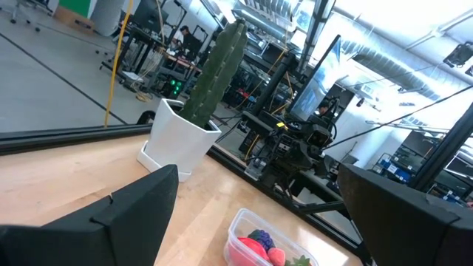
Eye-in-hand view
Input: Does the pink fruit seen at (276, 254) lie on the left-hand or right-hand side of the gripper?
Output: Right
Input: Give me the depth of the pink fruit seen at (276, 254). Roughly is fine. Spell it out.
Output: Fifteen inches
